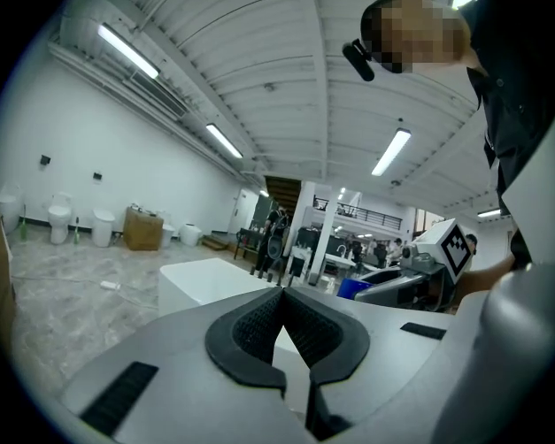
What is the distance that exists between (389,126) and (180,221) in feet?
16.069

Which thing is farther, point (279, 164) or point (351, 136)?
point (279, 164)

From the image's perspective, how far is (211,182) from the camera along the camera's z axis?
3.948m

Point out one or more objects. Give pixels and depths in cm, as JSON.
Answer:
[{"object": "bathtub", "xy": [201, 280], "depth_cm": 113.6}]

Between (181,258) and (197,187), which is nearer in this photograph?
(181,258)

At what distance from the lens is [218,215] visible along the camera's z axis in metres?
4.565

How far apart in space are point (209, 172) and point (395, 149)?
449.8 centimetres

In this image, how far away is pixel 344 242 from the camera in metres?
3.189

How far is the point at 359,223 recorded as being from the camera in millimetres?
3841

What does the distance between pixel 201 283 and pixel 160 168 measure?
2.960 m

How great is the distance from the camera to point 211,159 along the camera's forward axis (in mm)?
3593

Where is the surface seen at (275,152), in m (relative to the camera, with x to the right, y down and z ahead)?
(-0.049, -1.751, 3.132)

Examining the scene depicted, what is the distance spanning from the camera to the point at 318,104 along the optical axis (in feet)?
4.861

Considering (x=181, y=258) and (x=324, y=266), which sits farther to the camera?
(x=324, y=266)

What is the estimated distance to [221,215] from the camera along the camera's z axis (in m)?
4.751

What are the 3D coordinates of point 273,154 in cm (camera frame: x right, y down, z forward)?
(-8.4, -154.3, 284.2)

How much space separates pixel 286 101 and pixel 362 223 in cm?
387.0

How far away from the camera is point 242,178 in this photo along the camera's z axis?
464.9 cm
